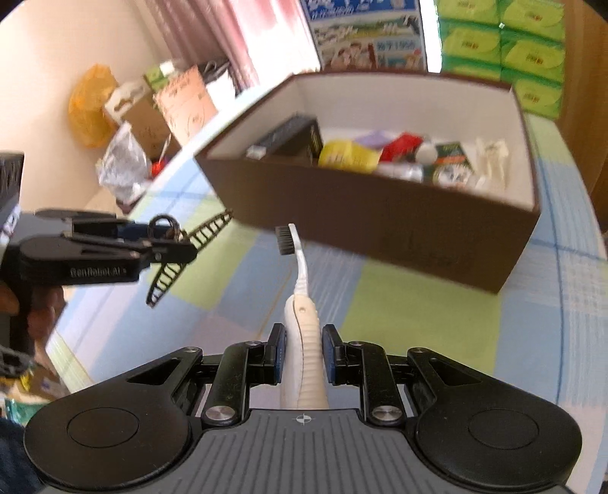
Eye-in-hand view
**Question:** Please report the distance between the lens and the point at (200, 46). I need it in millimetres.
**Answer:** 1384 millimetres.

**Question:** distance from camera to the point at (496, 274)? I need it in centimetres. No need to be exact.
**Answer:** 21 centimetres.

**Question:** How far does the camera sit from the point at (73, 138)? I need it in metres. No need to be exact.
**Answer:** 1.17 metres.

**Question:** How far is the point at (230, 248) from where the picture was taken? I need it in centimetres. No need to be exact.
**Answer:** 36 centimetres.

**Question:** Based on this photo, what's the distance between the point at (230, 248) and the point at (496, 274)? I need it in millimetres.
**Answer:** 310 millimetres.

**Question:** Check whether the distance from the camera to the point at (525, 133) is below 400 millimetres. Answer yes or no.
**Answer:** Yes.

